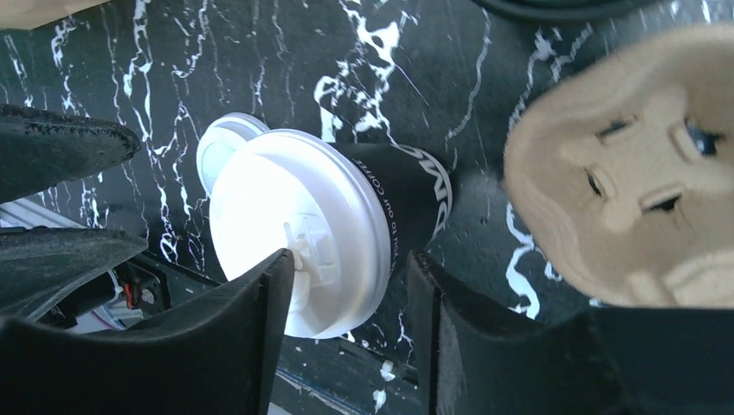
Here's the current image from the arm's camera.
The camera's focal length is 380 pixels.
Query: Let me know the depth of the white lid at column 294, row 199. A rough figure will do.
Result: I'd say 14 centimetres.
Query: what sideways move puts the gripper in line with the white lid at column 294, row 199? A rough figure will do.
Result: 2 centimetres left, more or less.
